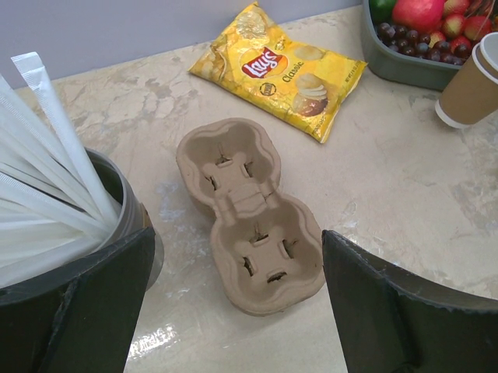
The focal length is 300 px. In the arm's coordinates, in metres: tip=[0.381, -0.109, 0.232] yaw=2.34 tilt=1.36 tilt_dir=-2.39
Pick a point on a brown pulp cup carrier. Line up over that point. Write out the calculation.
Brown pulp cup carrier: pixel (265, 233)
Spot straight below the gripper: (236, 292)
Gap right in the picture ≈ 0.030 m
Gap up in the picture ≈ 0.068 m
Picture right, in the arm's axes = (cos(yaw), sin(yaw)) = (cos(2.34), sin(2.34)) = (-0.696, 0.718)
Picture up, in the arm's axes = (-sin(yaw), cos(yaw)) = (-0.718, -0.696)
Move = gap right · picture right + gap up · picture up = 0.030 · (-0.696, 0.718) + 0.068 · (-0.718, -0.696) = (-0.070, -0.026) m
Goal = tip + move = (0.381, -0.109) + (-0.070, -0.026) = (0.311, -0.135) m
Distance to move = √((-0.070)² + (-0.026)²) = 0.075 m
Already lined up (within 0.02 m)? 0.075 ≥ 0.02, so no
